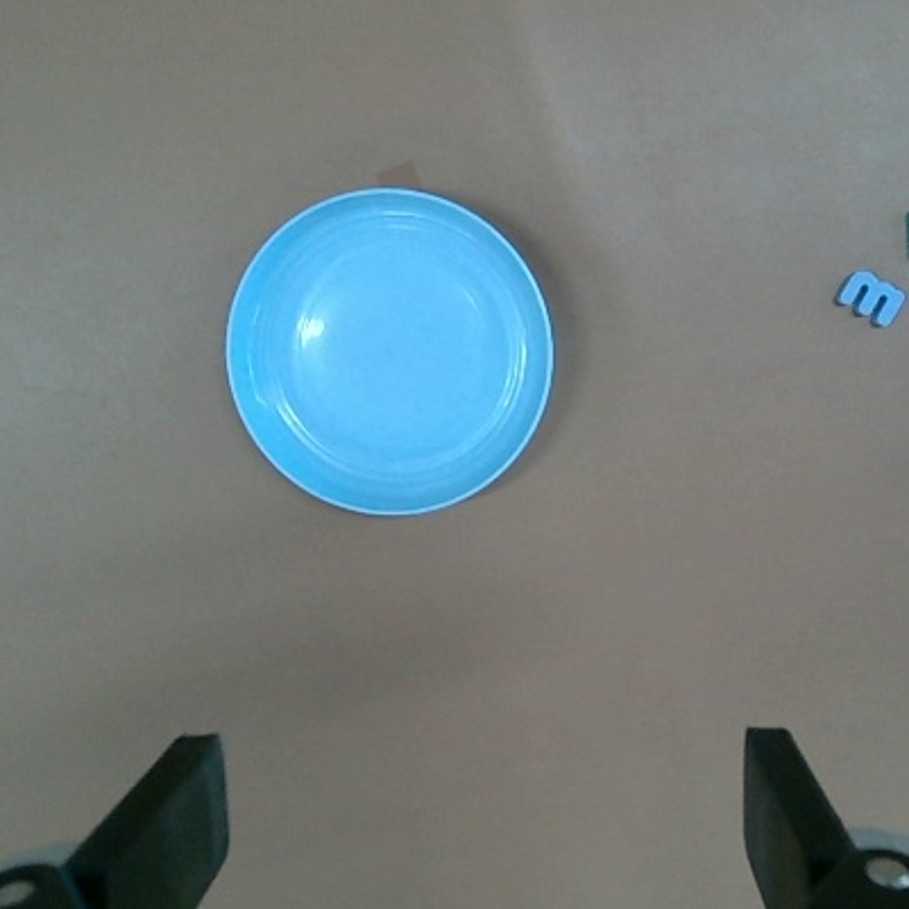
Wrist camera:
Determine the physical width of the blue plate at (388, 347).
A) 758 mm
B) 386 mm
C) 196 mm
D) 100 mm
C) 196 mm
Depth of the blue plate at (388, 347) from the viewer?
A) 1161 mm
B) 549 mm
B) 549 mm
